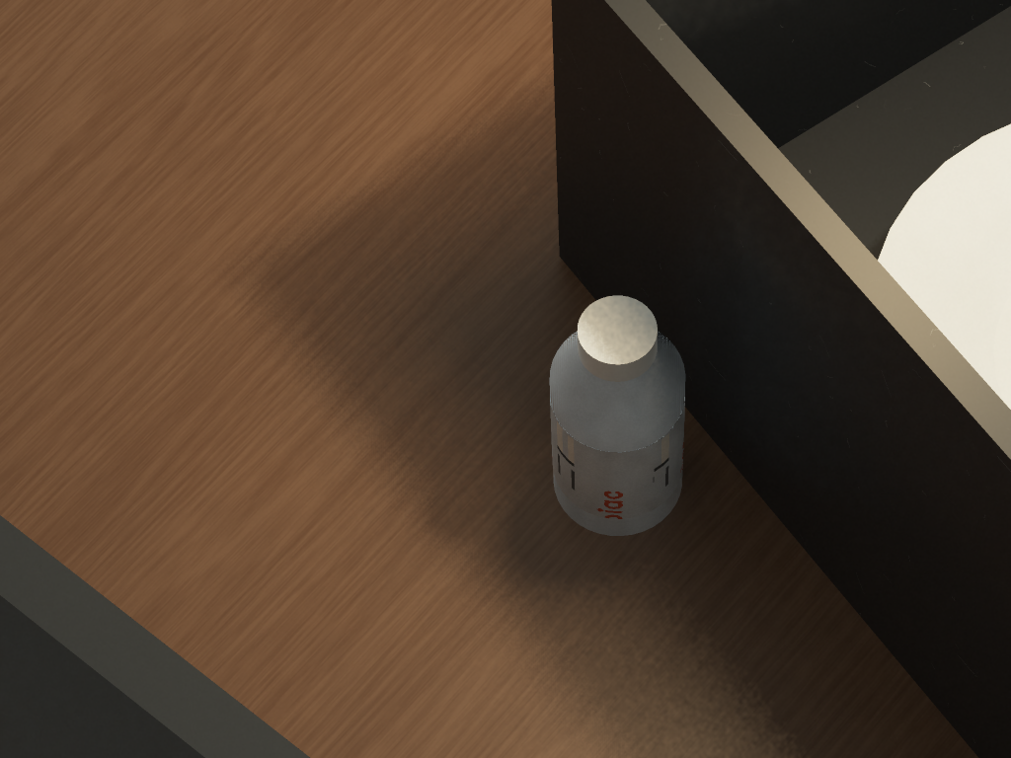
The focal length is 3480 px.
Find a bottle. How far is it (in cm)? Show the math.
Position in the image: (617, 419)
Endpoints: (551, 415), (683, 415)
Apparent size = 683 - 551 = 132 px
Actual size ≈ 5.1 cm
Distance from the camera = focal length * actual size / apparent size = 3480 * 5.1 / 132 = 134.5 cm
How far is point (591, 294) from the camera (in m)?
1.445
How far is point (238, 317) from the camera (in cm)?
144.6
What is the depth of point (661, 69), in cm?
123.7
